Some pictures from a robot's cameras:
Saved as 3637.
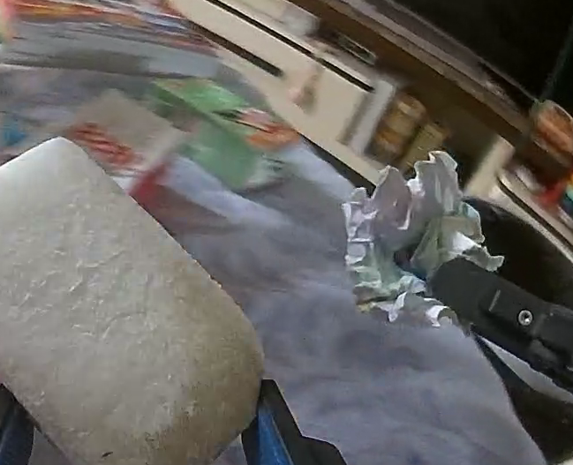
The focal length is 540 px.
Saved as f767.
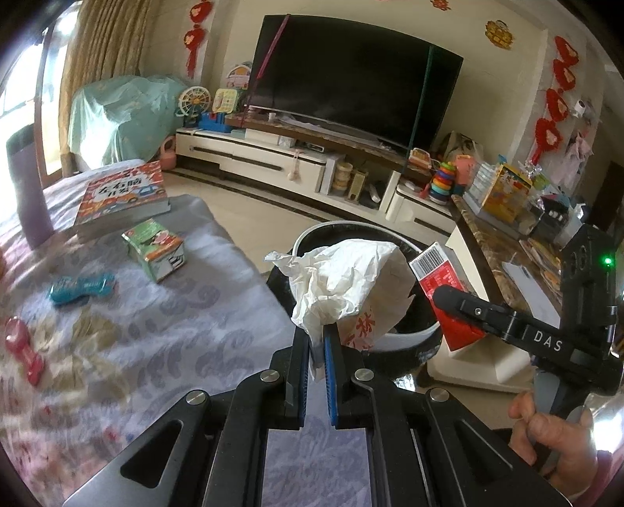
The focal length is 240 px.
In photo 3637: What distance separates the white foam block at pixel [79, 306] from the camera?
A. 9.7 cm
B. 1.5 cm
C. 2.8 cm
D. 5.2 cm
A
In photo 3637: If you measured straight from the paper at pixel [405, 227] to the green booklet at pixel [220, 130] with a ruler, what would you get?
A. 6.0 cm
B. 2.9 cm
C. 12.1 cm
C
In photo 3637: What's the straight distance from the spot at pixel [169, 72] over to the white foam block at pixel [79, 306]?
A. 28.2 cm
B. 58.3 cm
A
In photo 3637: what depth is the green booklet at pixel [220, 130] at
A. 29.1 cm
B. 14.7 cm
A
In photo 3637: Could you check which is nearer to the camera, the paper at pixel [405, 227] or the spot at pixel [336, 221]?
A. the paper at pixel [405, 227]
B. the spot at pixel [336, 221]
A
